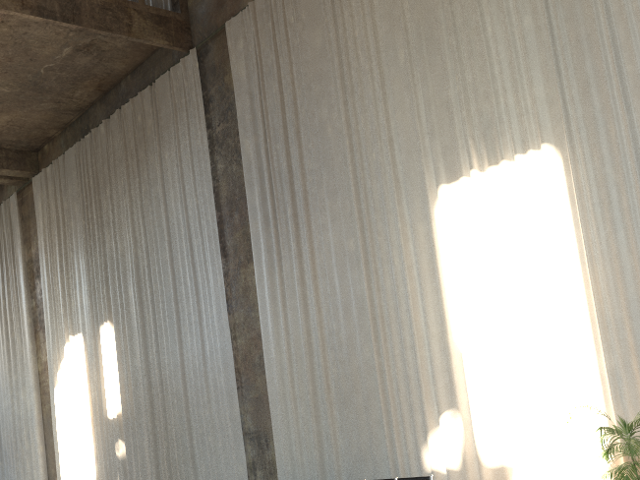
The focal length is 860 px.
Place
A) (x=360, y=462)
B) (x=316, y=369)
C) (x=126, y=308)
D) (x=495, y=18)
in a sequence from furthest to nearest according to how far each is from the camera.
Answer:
(x=126, y=308) > (x=316, y=369) > (x=360, y=462) > (x=495, y=18)

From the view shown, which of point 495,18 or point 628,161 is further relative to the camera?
point 495,18

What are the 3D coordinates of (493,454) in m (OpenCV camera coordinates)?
(2.12, 2.63, 10.43)

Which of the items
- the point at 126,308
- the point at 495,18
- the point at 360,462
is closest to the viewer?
the point at 495,18

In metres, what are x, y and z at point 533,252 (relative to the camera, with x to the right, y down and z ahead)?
(2.48, 0.15, 10.15)

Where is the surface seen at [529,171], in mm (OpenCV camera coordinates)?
(2453, -788, 10316)

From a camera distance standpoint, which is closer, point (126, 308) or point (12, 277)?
point (126, 308)

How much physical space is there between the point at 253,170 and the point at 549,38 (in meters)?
5.84

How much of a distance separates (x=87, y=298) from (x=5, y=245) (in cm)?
517

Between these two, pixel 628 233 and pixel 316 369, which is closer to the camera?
pixel 628 233

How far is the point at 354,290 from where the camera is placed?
1245cm

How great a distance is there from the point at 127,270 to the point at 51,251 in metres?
3.73

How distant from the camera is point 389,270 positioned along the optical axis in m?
12.0

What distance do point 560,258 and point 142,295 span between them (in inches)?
383

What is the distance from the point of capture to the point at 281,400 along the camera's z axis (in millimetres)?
13568

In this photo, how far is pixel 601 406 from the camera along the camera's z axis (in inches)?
370

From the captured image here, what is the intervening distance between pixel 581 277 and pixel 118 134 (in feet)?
37.2

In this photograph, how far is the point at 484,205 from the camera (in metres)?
10.8

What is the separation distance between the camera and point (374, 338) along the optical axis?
12.0 m

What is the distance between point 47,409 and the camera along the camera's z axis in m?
20.9

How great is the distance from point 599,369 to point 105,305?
462 inches

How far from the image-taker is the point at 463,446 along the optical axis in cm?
1073

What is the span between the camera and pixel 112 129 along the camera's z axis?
18393mm
